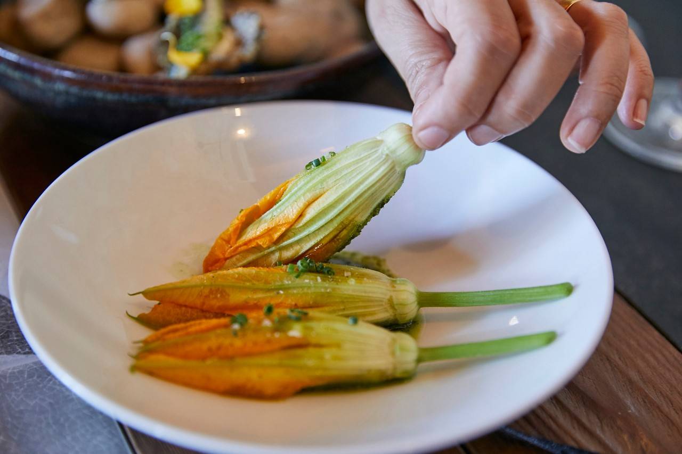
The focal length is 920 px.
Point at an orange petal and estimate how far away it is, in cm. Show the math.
Pixel: (228, 377)
Endpoints: (134, 366), (326, 382)
Apparent span = √((326 - 134)² + (382 - 366)²) = 193 px
Actual span ≈ 6.5 cm
Distance = focal length · actual span / apparent span = 920 · 6.5 / 193 = 31.0 cm
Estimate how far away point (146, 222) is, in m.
0.394
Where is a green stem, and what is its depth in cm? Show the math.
Pixel: (493, 296)
Endpoints: (418, 301), (572, 290)
Apparent span = √((572 - 418)² + (301 - 290)²) = 154 px
Actual span ≈ 5.9 cm
Distance = focal length · actual span / apparent span = 920 · 5.9 / 154 = 35.2 cm
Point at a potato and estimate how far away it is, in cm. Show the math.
Pixel: (92, 54)
Endpoints: (57, 54), (120, 56)
Apparent span = √((120 - 57)² + (56 - 54)²) = 63 px
Actual span ≈ 3.5 cm
Distance = focal length · actual span / apparent span = 920 · 3.5 / 63 = 51.1 cm
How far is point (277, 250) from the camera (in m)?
0.377
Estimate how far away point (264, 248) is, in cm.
37.5
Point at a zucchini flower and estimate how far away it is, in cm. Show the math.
Pixel: (318, 292)
Endpoints: (140, 292), (570, 292)
Apparent span = 570 - 140 = 430 px
Actual span ≈ 16.2 cm
Distance = focal length · actual span / apparent span = 920 · 16.2 / 430 = 34.7 cm
